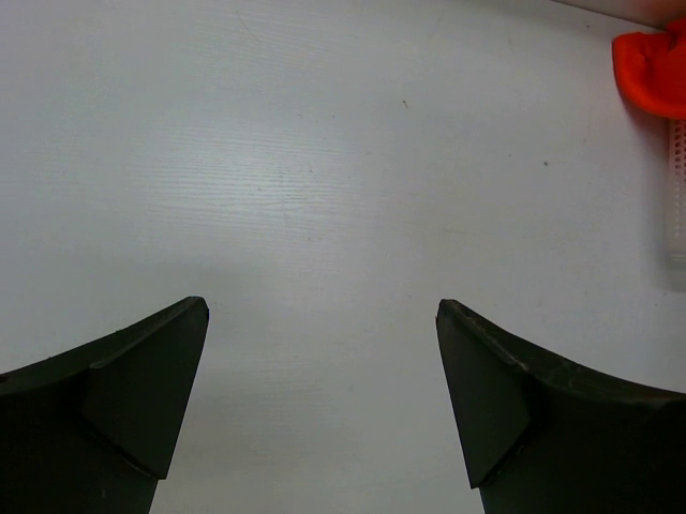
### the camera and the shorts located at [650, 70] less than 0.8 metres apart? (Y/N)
Y

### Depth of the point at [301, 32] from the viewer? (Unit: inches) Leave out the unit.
17.8

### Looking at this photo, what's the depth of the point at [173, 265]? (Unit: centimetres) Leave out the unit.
41.3

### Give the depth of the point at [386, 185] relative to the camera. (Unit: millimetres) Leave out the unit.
477

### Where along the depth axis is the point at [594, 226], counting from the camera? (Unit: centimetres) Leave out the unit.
55.9

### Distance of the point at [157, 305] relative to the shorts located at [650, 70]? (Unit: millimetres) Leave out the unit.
684

